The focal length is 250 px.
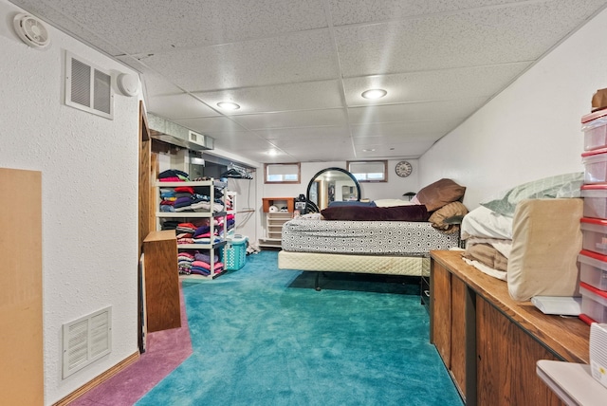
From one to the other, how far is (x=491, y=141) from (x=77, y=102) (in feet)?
9.44

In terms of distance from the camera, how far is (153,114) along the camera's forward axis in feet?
8.45

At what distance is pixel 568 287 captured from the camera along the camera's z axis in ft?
2.76

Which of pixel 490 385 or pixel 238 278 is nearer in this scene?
pixel 490 385

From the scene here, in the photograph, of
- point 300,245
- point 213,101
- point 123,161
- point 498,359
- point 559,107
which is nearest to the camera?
point 498,359

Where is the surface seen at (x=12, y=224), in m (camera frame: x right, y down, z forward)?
(-1.32, 0.10, 1.15)

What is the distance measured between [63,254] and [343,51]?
1.90m

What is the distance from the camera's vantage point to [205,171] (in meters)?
5.00

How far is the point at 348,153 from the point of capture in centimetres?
479

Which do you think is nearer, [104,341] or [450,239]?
[104,341]

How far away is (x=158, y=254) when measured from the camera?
2217mm

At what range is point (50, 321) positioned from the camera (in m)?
1.31

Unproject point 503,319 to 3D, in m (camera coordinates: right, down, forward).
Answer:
(0.81, 0.47, 1.03)

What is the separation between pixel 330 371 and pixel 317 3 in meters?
2.00

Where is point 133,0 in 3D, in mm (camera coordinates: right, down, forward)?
(-720, -856, 1077)

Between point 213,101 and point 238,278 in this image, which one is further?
point 238,278

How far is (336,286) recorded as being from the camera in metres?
3.29

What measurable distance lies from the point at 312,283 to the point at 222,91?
8.25 ft

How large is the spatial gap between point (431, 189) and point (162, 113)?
320 cm

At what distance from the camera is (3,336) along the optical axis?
1.10 metres

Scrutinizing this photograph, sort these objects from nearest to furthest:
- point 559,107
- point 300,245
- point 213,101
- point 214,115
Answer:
point 559,107 < point 213,101 < point 214,115 < point 300,245

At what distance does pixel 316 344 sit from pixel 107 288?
4.81 feet

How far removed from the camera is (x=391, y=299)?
9.21 ft
